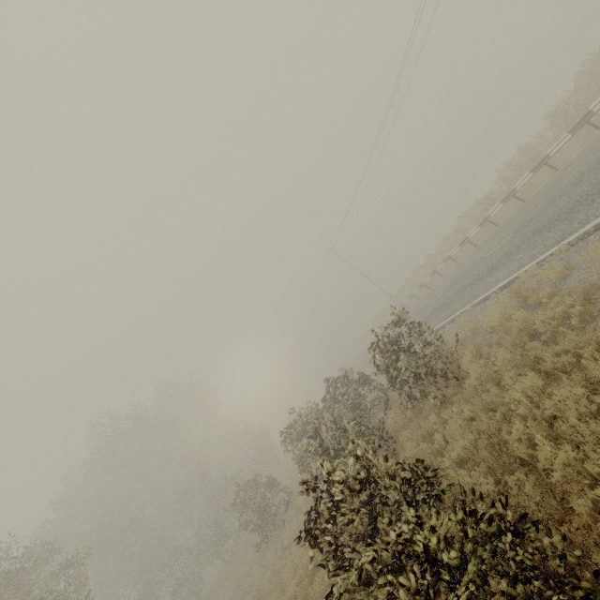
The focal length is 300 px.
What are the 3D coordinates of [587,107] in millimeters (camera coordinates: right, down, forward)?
(15220, -10205, 15891)

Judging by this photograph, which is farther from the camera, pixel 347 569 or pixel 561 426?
pixel 561 426

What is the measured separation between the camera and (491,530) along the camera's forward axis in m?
2.73

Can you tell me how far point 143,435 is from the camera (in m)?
28.3

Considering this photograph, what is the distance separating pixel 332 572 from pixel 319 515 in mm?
695

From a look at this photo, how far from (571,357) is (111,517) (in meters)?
32.6

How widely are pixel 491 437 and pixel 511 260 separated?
25.8ft

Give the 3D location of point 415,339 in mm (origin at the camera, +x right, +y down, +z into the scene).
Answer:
(3742, 1288, 9695)

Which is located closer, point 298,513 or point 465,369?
point 465,369

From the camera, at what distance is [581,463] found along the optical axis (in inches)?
163

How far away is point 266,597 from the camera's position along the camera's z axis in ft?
39.7

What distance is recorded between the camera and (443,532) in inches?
134

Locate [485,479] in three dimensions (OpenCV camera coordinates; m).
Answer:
(3.16, 3.06, 5.12)

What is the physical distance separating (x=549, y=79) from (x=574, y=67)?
73.7 feet

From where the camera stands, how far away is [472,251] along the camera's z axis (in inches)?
750

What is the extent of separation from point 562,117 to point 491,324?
1536 cm

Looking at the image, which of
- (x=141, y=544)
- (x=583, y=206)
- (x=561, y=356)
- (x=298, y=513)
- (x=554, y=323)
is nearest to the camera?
(x=561, y=356)

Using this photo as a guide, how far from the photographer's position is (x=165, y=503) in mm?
26109

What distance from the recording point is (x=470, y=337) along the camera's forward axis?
10.8 metres

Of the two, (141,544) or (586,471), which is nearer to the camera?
(586,471)

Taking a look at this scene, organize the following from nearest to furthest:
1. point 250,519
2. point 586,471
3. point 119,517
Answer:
point 586,471 → point 250,519 → point 119,517
